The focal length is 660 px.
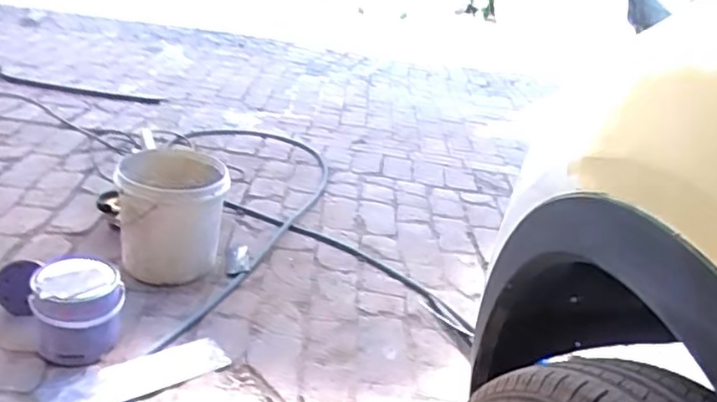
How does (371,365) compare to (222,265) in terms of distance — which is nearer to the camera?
(371,365)

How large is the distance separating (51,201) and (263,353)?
2.819ft

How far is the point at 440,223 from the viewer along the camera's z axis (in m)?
2.067

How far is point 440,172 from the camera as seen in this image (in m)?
2.411

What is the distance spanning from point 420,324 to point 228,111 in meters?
1.527

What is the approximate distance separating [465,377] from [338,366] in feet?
0.893

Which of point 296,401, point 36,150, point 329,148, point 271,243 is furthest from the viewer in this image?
point 329,148

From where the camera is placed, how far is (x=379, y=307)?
160.7 cm

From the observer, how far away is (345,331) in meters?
1.509

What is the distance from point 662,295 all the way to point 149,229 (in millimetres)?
1239

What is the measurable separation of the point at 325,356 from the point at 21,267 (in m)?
0.658

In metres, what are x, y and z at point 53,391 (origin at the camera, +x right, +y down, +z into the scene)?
(-0.554, 0.346, 1.197)

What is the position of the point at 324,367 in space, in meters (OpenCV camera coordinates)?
(-0.073, 0.353, 1.398)

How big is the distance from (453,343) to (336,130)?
139.0 centimetres

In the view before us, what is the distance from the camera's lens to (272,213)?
1971 mm

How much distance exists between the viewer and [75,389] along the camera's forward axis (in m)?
1.212

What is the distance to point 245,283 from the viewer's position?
1612 millimetres

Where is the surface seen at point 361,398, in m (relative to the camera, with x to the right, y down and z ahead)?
(0.005, 0.394, 1.317)

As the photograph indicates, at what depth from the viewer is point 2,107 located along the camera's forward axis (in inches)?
96.96

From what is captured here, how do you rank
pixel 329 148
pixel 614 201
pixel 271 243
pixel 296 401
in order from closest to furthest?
pixel 614 201 → pixel 296 401 → pixel 271 243 → pixel 329 148

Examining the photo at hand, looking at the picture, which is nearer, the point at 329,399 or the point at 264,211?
the point at 329,399

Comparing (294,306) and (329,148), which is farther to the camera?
(329,148)

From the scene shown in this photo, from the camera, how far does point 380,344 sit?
148.5 cm
